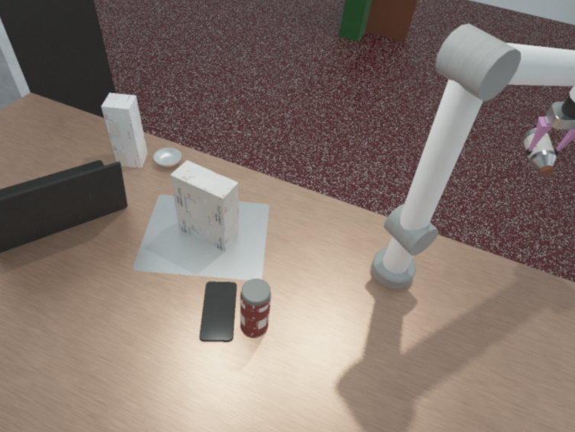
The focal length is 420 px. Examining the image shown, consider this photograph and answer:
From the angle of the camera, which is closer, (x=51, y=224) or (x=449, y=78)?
(x=449, y=78)

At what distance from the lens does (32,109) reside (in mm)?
1401

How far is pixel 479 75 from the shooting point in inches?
23.83

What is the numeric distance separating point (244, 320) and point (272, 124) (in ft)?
6.245

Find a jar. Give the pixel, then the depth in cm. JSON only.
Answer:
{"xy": [254, 308], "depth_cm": 81.7}

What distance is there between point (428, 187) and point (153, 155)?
2.687ft

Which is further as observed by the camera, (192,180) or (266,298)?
(192,180)

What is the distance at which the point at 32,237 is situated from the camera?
40.25 inches

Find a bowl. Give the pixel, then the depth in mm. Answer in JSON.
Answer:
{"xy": [167, 156], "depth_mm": 1291}

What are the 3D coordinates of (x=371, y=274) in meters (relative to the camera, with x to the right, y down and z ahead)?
(0.211, 0.147, 1.056)

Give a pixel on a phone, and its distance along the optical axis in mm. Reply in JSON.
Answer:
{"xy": [218, 312], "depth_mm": 937}

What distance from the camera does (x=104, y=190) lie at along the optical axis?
101.7 cm

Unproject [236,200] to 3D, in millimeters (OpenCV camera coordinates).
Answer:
(-121, -37, 997)

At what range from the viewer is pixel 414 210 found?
34.09 inches

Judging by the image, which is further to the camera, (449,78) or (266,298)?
(266,298)

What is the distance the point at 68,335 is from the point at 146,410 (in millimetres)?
241

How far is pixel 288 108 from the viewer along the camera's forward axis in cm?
273.9

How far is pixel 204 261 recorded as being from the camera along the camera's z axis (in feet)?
3.413

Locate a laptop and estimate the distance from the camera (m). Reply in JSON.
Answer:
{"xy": [52, 204], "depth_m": 0.958}

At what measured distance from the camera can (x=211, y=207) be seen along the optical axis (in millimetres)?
970

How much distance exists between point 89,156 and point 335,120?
1.739 metres
